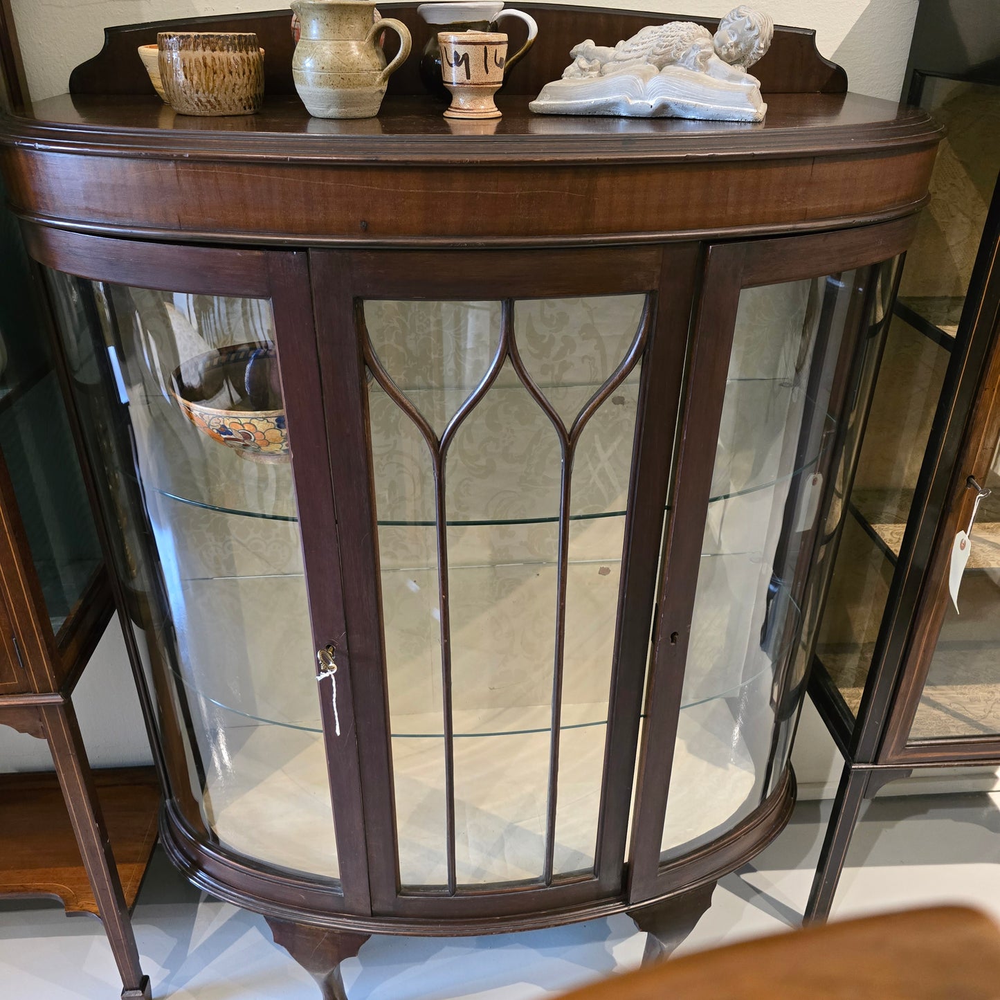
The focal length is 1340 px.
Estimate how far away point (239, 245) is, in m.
1.297
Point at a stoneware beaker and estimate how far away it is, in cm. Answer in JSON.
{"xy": [472, 71], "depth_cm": 138.3}
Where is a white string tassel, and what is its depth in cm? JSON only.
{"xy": [333, 688], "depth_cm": 152.2}
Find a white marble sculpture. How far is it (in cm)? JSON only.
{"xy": [667, 73], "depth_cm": 140.0}
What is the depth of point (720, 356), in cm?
138.0
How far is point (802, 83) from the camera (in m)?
1.684
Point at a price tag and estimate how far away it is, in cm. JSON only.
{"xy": [958, 564], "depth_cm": 165.4}
